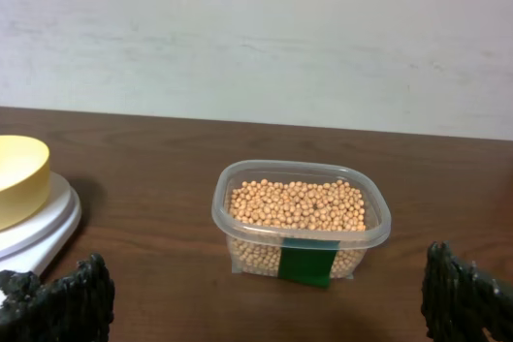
The horizontal offset in the image from the tool tip to the scale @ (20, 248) is 21.1 cm left.
The pale-yellow bowl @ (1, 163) is positioned to the gripper's left.
